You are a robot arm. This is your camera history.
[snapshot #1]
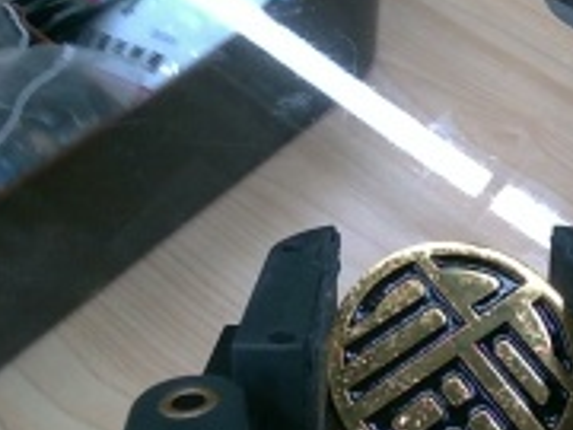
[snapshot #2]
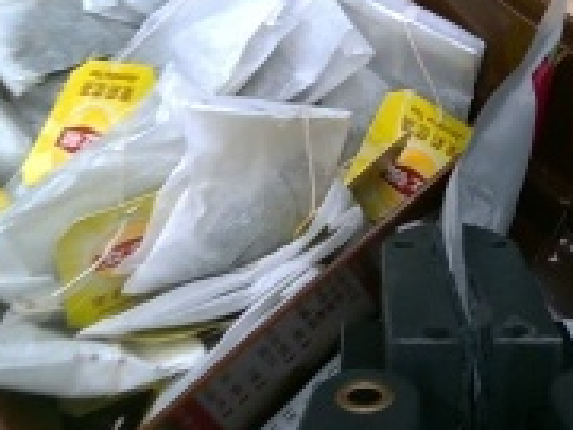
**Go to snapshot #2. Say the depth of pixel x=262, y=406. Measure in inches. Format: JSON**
{"estimate_in": 5.4}

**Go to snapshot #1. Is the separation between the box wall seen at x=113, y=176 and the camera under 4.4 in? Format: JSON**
{"estimate": false}

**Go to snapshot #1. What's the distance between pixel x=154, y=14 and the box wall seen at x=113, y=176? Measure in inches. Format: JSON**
{"estimate_in": 2.7}

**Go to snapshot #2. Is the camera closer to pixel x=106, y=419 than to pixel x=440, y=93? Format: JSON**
{"estimate": true}

